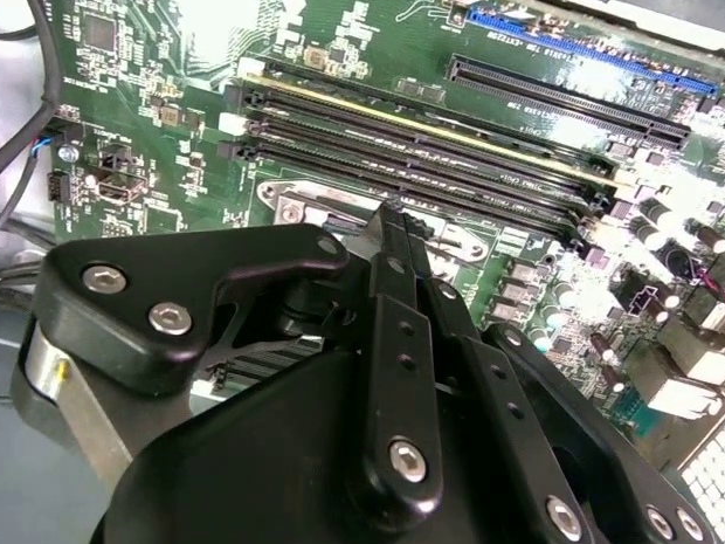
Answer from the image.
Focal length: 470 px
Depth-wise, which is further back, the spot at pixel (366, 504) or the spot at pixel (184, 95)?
spot at pixel (184, 95)
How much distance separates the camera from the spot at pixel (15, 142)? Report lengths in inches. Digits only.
6.4
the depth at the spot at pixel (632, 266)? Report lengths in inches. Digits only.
8.0
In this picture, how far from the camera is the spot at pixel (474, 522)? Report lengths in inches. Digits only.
2.6
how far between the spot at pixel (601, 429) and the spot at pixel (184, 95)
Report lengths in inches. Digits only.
7.1
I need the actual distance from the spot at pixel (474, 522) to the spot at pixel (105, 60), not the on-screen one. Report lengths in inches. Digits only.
7.9
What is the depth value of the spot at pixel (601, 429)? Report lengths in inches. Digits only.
3.8
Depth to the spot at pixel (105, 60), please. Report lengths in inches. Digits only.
7.0
